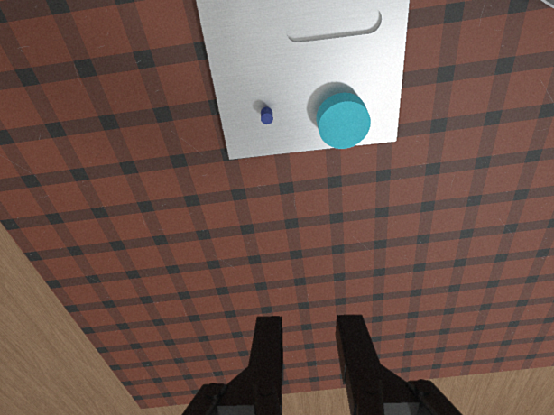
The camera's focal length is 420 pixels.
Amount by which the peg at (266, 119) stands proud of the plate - 0.5 inches
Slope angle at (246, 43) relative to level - 0 deg
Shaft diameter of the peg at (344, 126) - 1.9 inches
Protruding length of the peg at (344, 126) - 0.7 inches
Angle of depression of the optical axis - 50 deg
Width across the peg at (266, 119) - 0.5 inches
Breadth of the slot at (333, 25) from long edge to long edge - 0.8 inches
